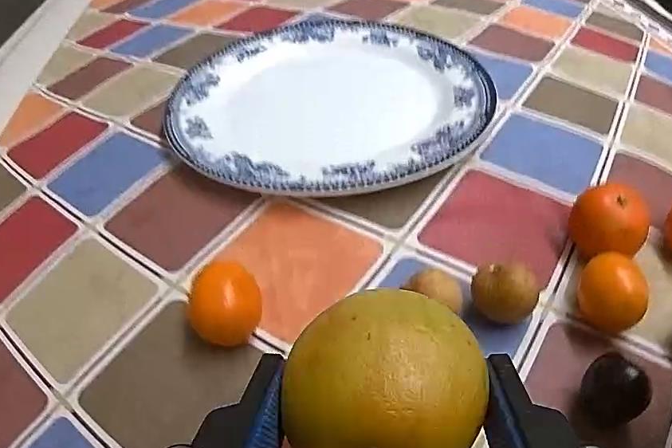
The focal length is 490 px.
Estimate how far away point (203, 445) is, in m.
0.082
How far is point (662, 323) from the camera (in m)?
0.204
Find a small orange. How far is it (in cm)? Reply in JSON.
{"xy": [223, 309], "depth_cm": 17.9}
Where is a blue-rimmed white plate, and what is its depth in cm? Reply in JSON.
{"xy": [312, 108], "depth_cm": 31.1}
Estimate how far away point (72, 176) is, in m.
0.269
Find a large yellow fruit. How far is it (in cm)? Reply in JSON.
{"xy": [387, 377], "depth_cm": 9.4}
